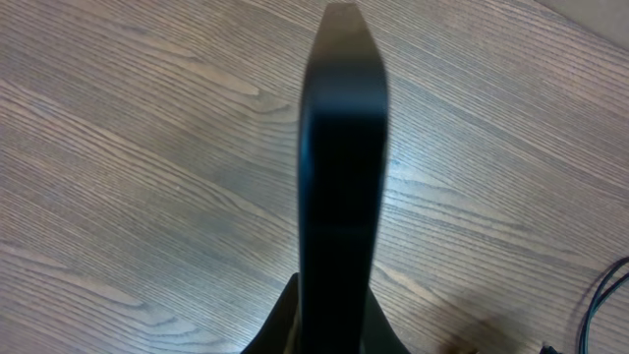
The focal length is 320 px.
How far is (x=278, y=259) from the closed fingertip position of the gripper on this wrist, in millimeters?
293

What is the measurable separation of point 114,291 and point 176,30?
1.023 feet

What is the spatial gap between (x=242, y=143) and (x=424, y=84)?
0.752 feet

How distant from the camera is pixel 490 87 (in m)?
0.390

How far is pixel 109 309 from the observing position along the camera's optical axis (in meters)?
0.368

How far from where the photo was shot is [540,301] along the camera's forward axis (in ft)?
1.298

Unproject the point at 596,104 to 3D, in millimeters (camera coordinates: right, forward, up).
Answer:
(352, 396, 91)

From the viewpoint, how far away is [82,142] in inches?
14.36

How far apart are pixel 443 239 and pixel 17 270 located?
49.9cm

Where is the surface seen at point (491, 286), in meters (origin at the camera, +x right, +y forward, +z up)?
(0.218, 0.392, -0.135)

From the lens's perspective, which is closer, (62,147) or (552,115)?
(62,147)

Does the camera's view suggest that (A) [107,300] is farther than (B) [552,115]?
No

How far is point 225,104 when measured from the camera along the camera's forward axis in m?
0.373

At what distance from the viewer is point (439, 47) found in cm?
38.6

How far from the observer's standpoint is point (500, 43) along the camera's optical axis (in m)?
0.390

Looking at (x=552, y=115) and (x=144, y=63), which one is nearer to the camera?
(x=144, y=63)

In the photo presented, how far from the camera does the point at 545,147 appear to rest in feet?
1.293

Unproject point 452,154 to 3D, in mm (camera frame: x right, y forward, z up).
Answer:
(167, 388, 28)

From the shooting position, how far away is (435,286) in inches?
15.30

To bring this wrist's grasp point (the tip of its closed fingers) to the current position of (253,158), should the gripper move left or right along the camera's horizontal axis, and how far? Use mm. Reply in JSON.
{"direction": "left", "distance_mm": 72}

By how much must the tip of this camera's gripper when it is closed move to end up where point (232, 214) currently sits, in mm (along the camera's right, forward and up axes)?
(-96, 279, -10)

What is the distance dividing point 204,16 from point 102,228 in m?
0.274

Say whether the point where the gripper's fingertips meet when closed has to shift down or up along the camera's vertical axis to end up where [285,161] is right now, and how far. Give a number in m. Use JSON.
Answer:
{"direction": "up", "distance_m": 0.052}

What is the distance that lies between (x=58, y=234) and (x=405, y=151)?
16.39 inches

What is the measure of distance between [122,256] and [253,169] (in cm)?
18.2
